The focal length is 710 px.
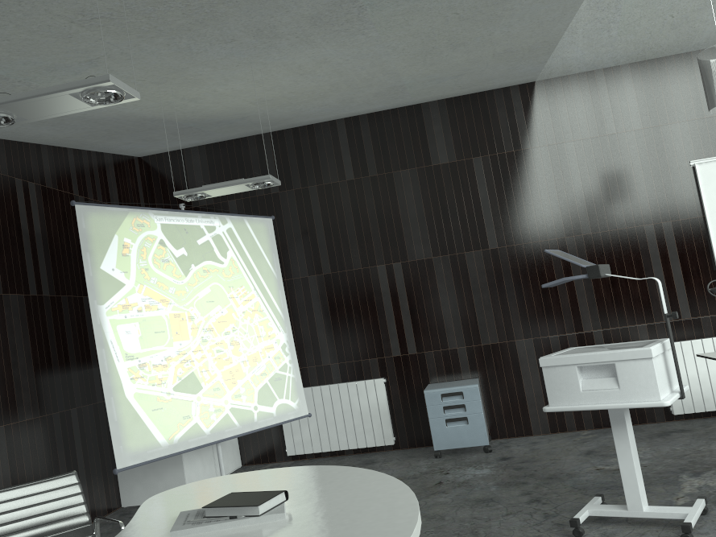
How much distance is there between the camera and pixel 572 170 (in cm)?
663

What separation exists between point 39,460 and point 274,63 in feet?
10.3

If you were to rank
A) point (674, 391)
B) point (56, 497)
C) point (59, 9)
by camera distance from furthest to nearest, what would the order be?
point (674, 391), point (56, 497), point (59, 9)

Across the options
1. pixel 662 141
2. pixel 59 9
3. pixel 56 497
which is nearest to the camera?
pixel 59 9

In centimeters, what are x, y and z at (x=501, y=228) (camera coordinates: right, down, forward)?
(134, -38, 670)

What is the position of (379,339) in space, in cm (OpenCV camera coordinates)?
(21, 68, 683)

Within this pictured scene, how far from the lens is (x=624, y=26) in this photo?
6171 millimetres

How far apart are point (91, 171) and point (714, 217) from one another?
18.2 ft

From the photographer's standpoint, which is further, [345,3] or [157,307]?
[157,307]

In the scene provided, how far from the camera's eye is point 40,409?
16.5 feet

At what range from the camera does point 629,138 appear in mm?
6574

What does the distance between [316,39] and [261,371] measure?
2924 millimetres

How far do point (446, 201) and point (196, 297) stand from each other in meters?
2.62

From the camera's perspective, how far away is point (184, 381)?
5.19m

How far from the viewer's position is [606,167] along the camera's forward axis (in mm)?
6580

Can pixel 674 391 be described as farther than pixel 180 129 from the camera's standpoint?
No

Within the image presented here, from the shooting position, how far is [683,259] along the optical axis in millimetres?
6399

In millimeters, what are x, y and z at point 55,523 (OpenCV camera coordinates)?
(-1298, 1094, 3027)

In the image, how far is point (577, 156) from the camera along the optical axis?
261 inches

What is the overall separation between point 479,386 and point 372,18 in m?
3.80

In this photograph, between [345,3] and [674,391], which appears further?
[674,391]

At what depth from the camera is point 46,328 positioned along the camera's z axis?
5262 millimetres

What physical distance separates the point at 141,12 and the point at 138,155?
14.8ft
